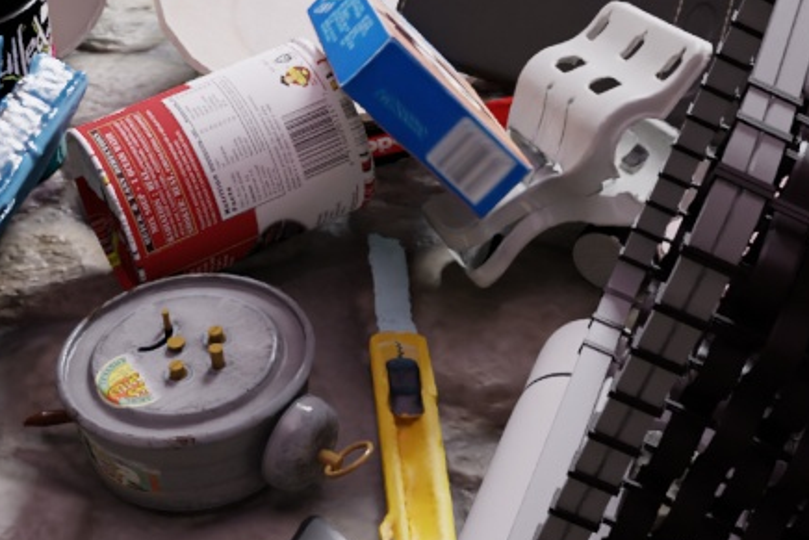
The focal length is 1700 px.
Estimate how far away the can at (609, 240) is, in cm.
80.0
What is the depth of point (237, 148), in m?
0.737
